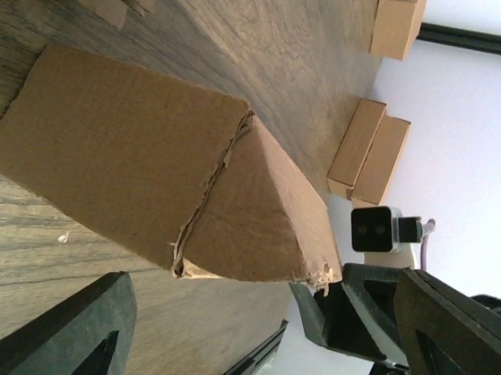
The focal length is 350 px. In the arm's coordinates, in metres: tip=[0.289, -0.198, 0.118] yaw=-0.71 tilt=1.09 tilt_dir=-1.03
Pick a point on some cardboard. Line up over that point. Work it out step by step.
Cardboard: at (165, 164)
Going straight down, the gripper lands at: (12, 163)
Gap right in the picture ≈ 0.012 m
Gap up in the picture ≈ 0.022 m
Picture right, in the arm's axes = (cos(yaw), sin(yaw)) = (cos(-0.71), sin(-0.71)) = (0.758, -0.652)
Picture up, in the arm's axes = (-sin(yaw), cos(yaw)) = (0.652, 0.758)
Move = gap right × picture right + gap up × picture up = 0.012 × (0.758, -0.652) + 0.022 × (0.652, 0.758) = (0.023, 0.009) m
Target = tip + move = (0.289, -0.198) + (0.023, 0.009) = (0.312, -0.189) m
Distance to move = √(0.023² + 0.009²) = 0.025 m
Lined up to begin with (within 0.02 m)? 0.025 ≥ 0.02, so no
